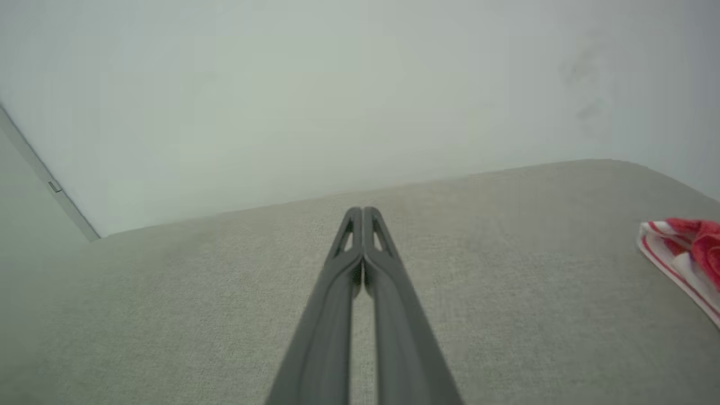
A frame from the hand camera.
**distance from camera to pixel (121, 290) (metres)? Leave out the unit.**
0.358

**is pixel (233, 269) closer than 0.2 m to the camera
Yes or no?**
No

**Pixel (430, 63) is further than pixel (282, 295) by how much (metres)? Leave out the unit.**
0.249

**I'm wondering how far pixel (233, 269) is from pixel (121, 290). Report lengths in metres. Leave out the unit.**
0.164

**Give me the depth of pixel (639, 251). Report lengths in metres. Leave out the unit.**
0.244

**Find the depth of pixel (463, 356). Report lengths in metres. Leave out the unit.**
0.195

